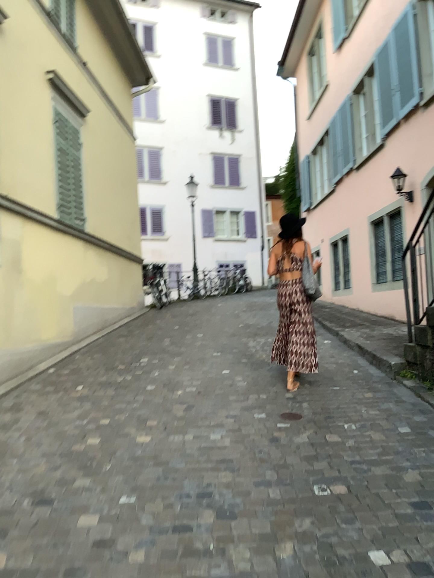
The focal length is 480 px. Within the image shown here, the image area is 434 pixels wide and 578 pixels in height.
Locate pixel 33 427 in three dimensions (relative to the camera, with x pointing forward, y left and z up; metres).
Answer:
(3.71, 1.40, -1.11)

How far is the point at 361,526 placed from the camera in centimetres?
235

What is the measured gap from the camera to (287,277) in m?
4.73

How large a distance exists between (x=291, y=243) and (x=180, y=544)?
120 inches

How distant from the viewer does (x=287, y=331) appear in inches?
187

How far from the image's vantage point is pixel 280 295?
15.7ft

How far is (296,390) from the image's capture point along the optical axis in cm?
443

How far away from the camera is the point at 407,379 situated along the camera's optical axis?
4.61m

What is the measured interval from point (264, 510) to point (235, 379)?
7.81 ft

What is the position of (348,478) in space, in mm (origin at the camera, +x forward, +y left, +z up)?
(2805, -765, -1137)

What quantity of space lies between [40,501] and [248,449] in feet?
4.33

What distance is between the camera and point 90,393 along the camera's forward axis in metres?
4.48

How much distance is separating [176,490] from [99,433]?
1.03m

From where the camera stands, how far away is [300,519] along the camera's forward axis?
241 cm

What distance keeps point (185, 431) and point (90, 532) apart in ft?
4.25

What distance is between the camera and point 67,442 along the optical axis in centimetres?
339

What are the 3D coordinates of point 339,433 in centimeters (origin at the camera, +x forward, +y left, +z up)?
(345, -88, -108)
